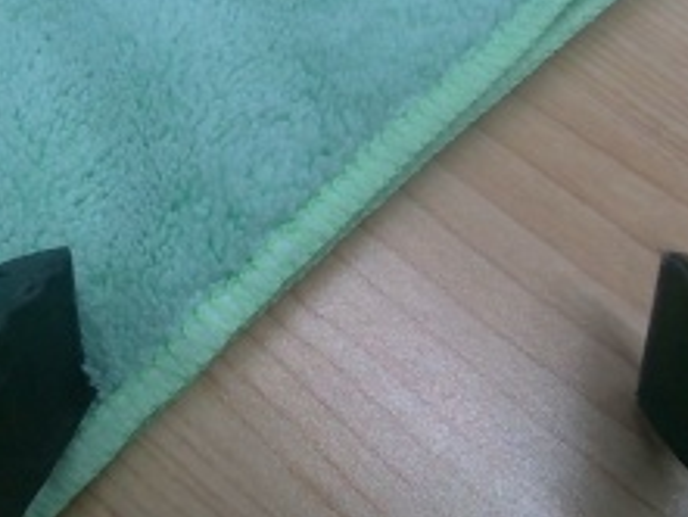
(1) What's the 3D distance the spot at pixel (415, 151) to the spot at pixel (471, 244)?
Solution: Just about 0.018 m.
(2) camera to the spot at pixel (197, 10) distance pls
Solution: Its depth is about 0.111 m.
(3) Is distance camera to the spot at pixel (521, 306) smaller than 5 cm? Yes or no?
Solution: no
